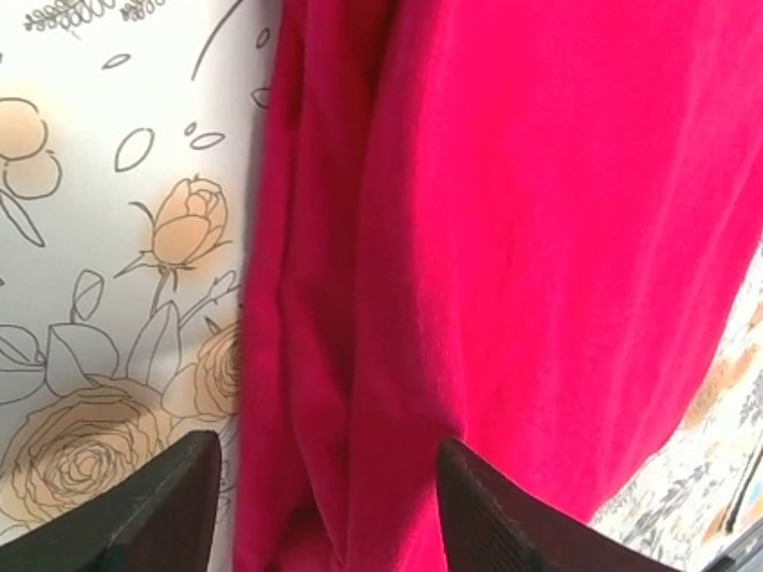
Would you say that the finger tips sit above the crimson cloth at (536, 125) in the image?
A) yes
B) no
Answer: B
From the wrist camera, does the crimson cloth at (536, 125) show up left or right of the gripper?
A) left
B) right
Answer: B
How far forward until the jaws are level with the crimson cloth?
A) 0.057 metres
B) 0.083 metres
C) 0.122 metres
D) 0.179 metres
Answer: A
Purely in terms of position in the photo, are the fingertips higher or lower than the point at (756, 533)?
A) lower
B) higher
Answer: B
